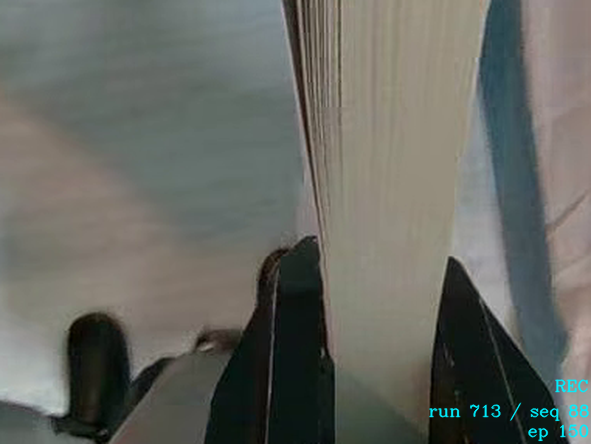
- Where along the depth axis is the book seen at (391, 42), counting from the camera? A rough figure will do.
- Somewhere near 6 cm.
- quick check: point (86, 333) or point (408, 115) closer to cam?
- Should be point (408, 115).
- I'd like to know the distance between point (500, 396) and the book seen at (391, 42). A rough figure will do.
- It comes to 4 cm.
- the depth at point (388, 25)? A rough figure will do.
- Approximately 6 cm.
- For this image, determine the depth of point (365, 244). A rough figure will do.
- It's roughly 7 cm from the lens.
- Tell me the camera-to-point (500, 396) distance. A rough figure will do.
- Its depth is about 7 cm.
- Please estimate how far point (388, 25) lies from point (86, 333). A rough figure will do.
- Around 68 cm.
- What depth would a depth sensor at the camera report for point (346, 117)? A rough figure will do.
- Roughly 6 cm from the viewpoint.
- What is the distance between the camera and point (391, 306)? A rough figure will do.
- Maybe 7 cm.
